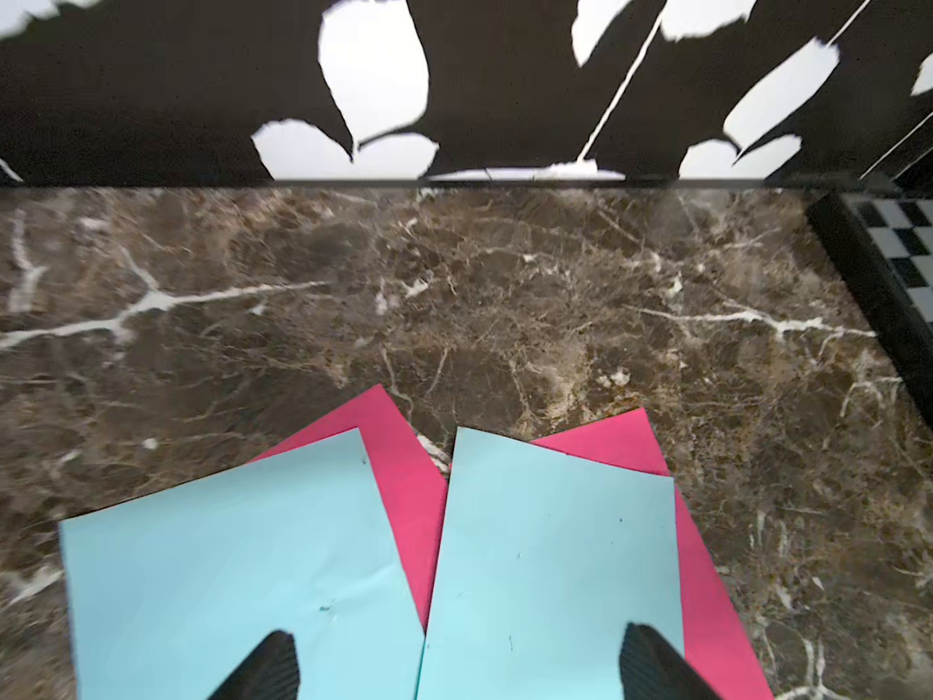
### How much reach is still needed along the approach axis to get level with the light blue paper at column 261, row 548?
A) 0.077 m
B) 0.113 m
B) 0.113 m

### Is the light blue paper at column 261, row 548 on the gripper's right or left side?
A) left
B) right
A) left

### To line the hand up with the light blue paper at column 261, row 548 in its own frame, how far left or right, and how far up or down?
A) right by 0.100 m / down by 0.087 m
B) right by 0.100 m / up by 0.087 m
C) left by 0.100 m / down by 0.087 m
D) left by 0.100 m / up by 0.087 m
C) left by 0.100 m / down by 0.087 m

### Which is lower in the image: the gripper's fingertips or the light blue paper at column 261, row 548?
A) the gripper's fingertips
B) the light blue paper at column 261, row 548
A) the gripper's fingertips

